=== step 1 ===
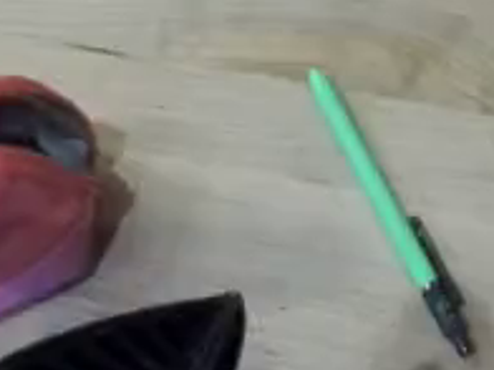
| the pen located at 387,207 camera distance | 39.3 centimeters. |
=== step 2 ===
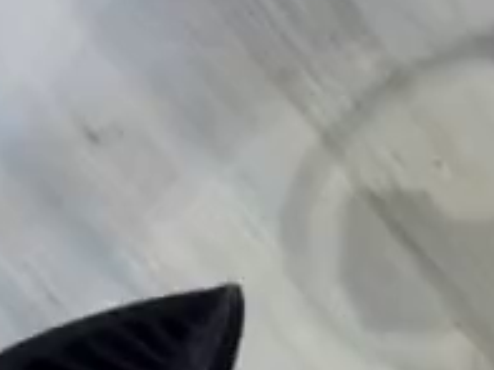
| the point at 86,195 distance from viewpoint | 40.8 centimeters. |
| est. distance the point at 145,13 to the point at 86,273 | 11.3 centimeters. |
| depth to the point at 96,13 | 39.1 centimeters. |
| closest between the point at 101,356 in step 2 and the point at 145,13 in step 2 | The point at 101,356 in step 2. |
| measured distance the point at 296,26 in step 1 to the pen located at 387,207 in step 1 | 10.1 centimeters. |
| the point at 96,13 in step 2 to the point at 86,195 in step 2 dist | 7.5 centimeters. |
